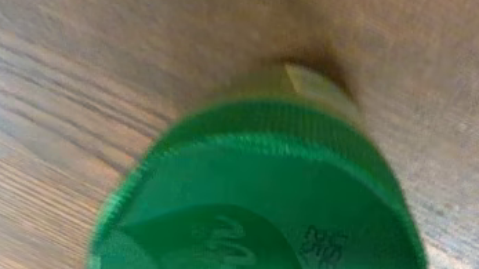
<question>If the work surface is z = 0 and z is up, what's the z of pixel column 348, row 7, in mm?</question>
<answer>It's 0 mm up.</answer>
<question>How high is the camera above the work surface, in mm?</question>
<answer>The camera is at 156 mm.</answer>
